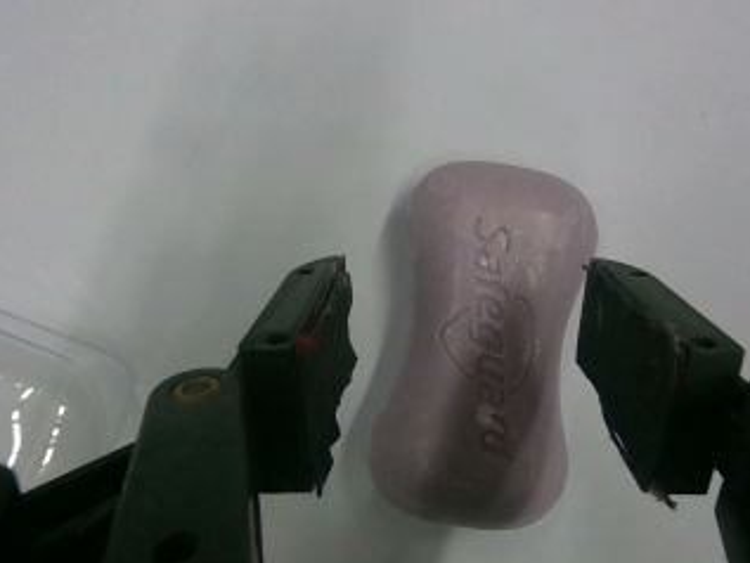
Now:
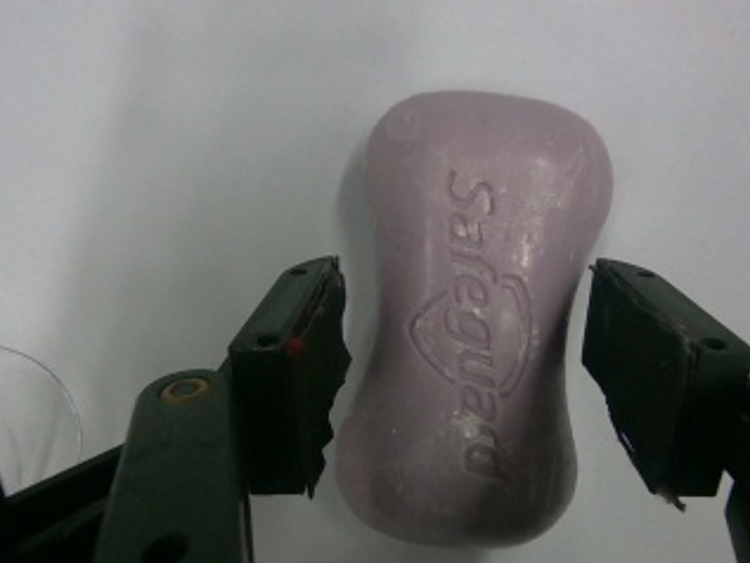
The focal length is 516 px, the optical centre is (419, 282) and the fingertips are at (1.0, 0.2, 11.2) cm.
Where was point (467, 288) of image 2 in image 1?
[486, 306]
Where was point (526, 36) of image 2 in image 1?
[533, 125]
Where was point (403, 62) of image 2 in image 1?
[436, 138]
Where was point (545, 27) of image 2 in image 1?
[547, 119]
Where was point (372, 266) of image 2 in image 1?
[411, 289]
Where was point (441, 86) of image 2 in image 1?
[470, 157]
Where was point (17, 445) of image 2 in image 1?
[96, 424]
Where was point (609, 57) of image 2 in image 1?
[595, 144]
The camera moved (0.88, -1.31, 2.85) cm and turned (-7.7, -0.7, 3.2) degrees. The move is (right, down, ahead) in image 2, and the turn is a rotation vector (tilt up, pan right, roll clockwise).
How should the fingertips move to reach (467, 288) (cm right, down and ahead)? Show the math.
Same point in image 1: (486, 306)
Lens distortion: small
Without the rotation = (486, 306) rotated by (7.7, 0.7, -3.2) degrees = (492, 233)
Shift in y = 233 - 288 = -55 px
Pixels from centre = 233 - 282 = -49 px
Depth = (focal length × move down - pixels from centre × move ahead) / shift = (516 × (-1.31) - (-49) × 2.85) / (-55) = (-675.96 - (-139.65)) / (-55) = -536.31 / (-55) = 9.8 cm
Right of the camera = (x - centre x) × depth / focal length = (467 - 419) × 9.8 / 516 = 0.9 cm
Down from the camera = (y - centre y) × depth / focal length = (288 - 282) × 9.8 / 516 = 0.1 cm
From the fingertips = (right, down, depth) - fingertips = (0.9, 0.1, 9.8) - (1.0, 0.2, 11.2) = (-0.1, -0.1, -1.4) cm
Is that point where the fingertips would close? yes
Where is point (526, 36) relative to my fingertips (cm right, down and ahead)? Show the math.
Same point in image 1: (533, 125)
Lens distortion: small
Without the rotation = (533, 125) rotated by (7.7, 0.7, -3.2) degrees = (534, 38)
Shift in x = 534 - 526 = 8 px, too small to triangulate
Depth by eye ≈ 12.2 cm
Right of the camera = (x - centre x) × depth / focal length = (526 - 419) × 12.2 / 516 = 2.5 cm
Down from the camera = (y - centre y) × depth / focal length = (36 - 282) × 12.2 / 516 = -5.8 cm
From the fingertips = (right, down, depth) - fingertips = (2.5, -5.8, 12.2) - (1.0, 0.2, 11.2) = (1.5, -6.0, 1.0) cm
Is that point where the fingertips would close? no
